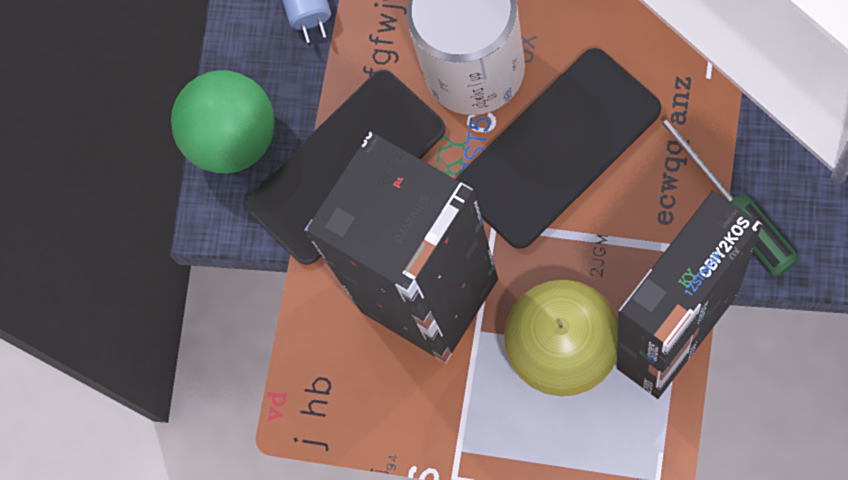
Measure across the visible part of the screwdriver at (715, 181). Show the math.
True span ≈ 13.6 cm
Edge pixels: (664, 121), (788, 268)
Span in pixels = √((788 - 664)² + (268 - 121)²) = 192 px
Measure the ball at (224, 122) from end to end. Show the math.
True span ≈ 7.1 cm
Edge pixels: (171, 122), (273, 122)
Span in pixels = 273 - 171 = 102 px
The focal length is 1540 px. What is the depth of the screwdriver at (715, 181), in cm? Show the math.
Distance from the camera = focal length · true span / span in pixels = 1540 · 13.6 / 192 = 109.1 cm
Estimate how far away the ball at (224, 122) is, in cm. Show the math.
Distance from the camera = focal length · true span / span in pixels = 1540 · 7.1 / 102 = 107.2 cm
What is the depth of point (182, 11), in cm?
192.7
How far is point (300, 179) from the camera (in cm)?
111.6
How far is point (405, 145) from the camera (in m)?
1.11
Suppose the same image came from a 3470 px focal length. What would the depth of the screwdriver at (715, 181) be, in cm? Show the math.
Distance from the camera = focal length · true span / span in pixels = 3470 · 13.6 / 192 = 245.8 cm
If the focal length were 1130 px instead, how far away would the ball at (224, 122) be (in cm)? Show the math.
Distance from the camera = focal length · true span / span in pixels = 1130 · 7.1 / 102 = 78.7 cm
